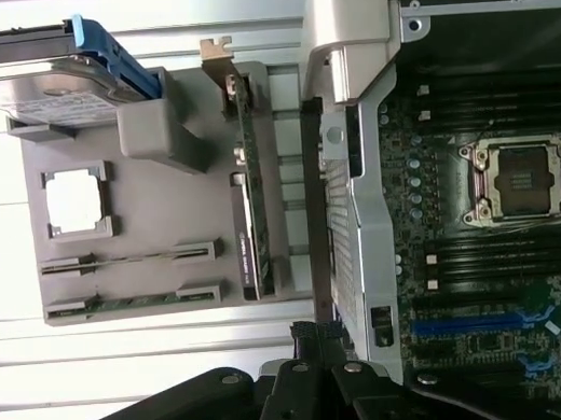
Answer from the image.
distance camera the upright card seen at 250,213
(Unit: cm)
29.1 centimeters from the camera.
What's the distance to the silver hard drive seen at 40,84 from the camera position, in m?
Approximately 0.240 meters.
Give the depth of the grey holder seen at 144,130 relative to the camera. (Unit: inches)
It's about 9.0 inches away.
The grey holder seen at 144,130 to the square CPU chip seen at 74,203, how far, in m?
It comes to 0.163 meters.
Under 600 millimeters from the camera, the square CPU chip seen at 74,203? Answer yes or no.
Yes.
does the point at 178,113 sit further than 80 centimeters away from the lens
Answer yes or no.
No.
